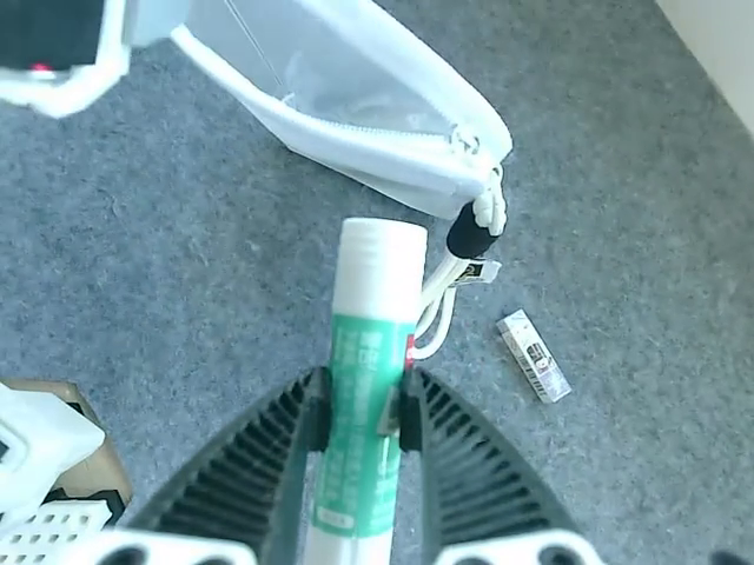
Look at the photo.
Measured across, the small labelled eraser-like block @ column 522, row 338 comes to 20 mm.
Physically, the small labelled eraser-like block @ column 522, row 338 is about 60 mm in length.
Of the small labelled eraser-like block @ column 522, row 338 and the glue stick @ column 381, row 256, the one farther from the camera is the small labelled eraser-like block.
